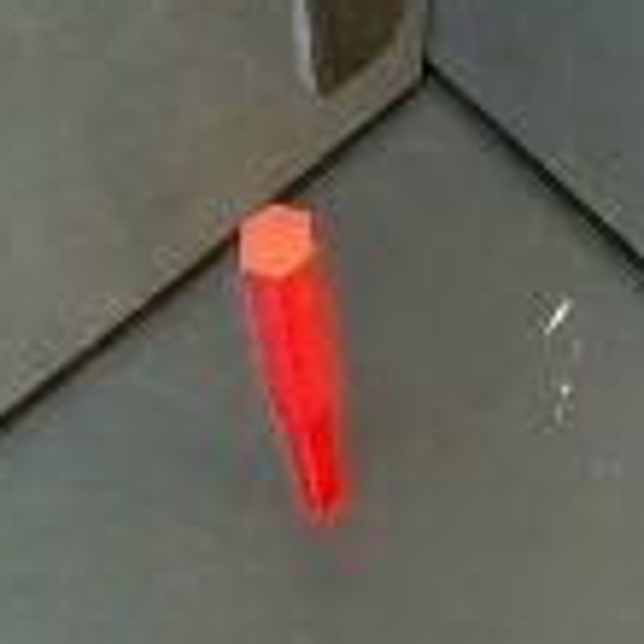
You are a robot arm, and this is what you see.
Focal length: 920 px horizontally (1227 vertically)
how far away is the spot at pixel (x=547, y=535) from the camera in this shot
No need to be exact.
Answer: about 13 in
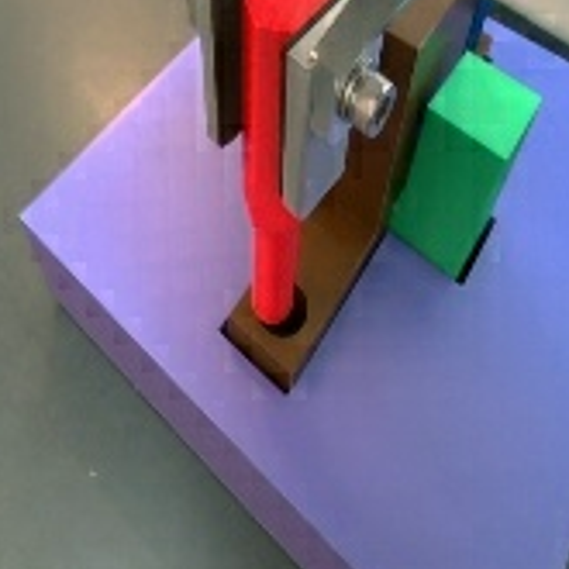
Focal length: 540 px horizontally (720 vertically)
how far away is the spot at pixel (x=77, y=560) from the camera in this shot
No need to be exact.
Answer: about 9 in
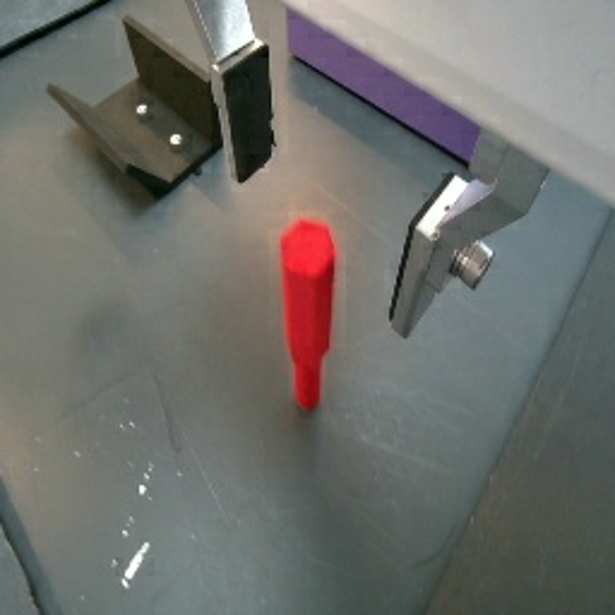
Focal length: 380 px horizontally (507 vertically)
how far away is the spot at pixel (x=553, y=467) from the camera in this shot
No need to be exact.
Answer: about 7 in
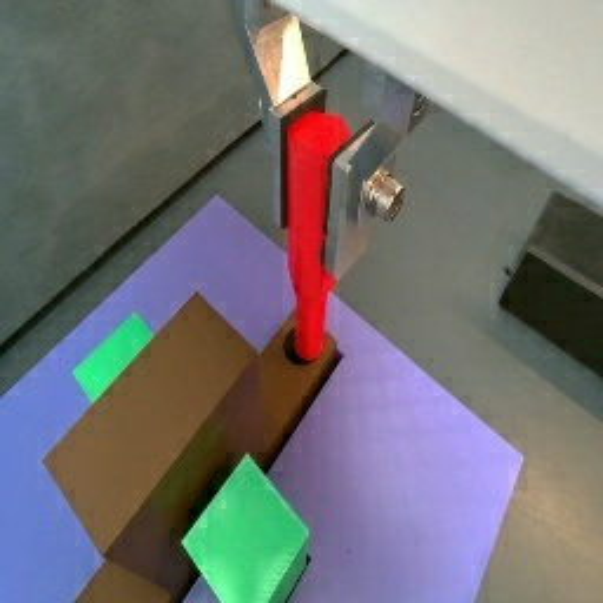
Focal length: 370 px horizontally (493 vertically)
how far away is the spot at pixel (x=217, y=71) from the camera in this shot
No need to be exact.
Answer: about 14 in
